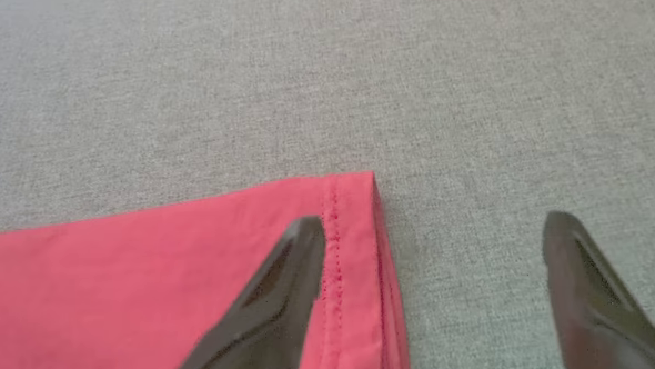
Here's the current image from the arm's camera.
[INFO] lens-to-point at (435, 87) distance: 226 millimeters.
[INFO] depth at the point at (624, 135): 189 millimeters.
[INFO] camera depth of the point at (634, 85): 203 millimeters.
